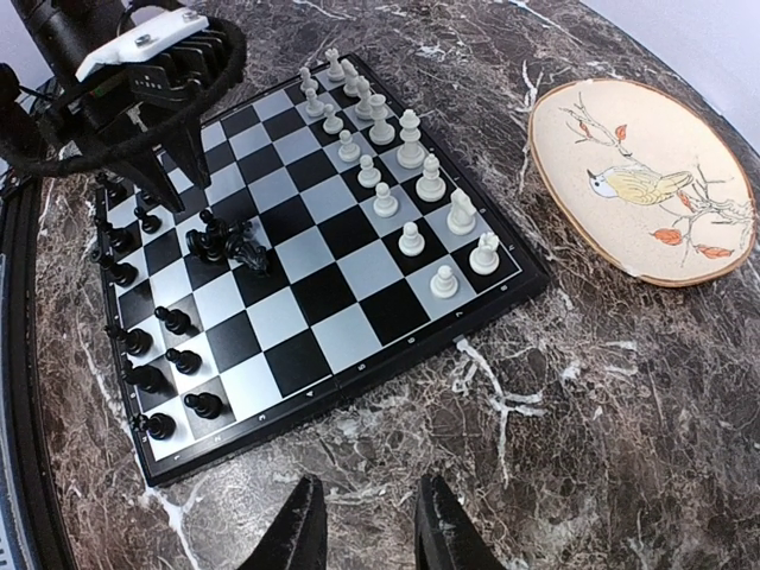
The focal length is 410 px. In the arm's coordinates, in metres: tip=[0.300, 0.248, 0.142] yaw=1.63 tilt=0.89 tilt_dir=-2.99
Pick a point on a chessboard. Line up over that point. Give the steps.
Chessboard: pixel (344, 314)
Where the gripper would land: (397, 477)
Gap right in the picture: about -0.028 m
Gap up in the picture: about 0.094 m
Picture right, in the arm's axes = (cos(yaw), sin(yaw)) = (cos(1.63), sin(1.63)) = (-0.059, 0.998)
Picture up, in the arm's axes = (-sin(yaw), cos(yaw)) = (-0.998, -0.059)
Move = gap right * picture right + gap up * picture up = -0.028 * (-0.059, 0.998) + 0.094 * (-0.998, -0.059) = (-0.092, -0.033) m
Goal = tip + move = (0.300, 0.248) + (-0.092, -0.033) = (0.208, 0.215) m
Distance to move = sqrt((-0.092)^2 + (-0.033)^2) = 0.098 m
Already lined up (within 0.02 m)? 0.098 >= 0.02, so no
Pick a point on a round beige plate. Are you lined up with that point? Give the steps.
Round beige plate: pixel (643, 177)
Where the gripper would land: (397, 477)
Gap right in the picture: about 0.198 m
Gap up in the picture: about 0.192 m
Picture right, in the arm's axes = (cos(yaw), sin(yaw)) = (cos(1.63), sin(1.63)) = (-0.059, 0.998)
Picture up, in the arm's axes = (-sin(yaw), cos(yaw)) = (-0.998, -0.059)
Move = gap right * picture right + gap up * picture up = 0.198 * (-0.059, 0.998) + 0.192 * (-0.998, -0.059) = (-0.203, 0.186) m
Goal = tip + move = (0.300, 0.248) + (-0.203, 0.186) = (0.097, 0.434) m
Distance to move = sqrt((-0.203)^2 + 0.186^2) = 0.275 m
Lined up (within 0.02 m)? 0.275 >= 0.02, so no
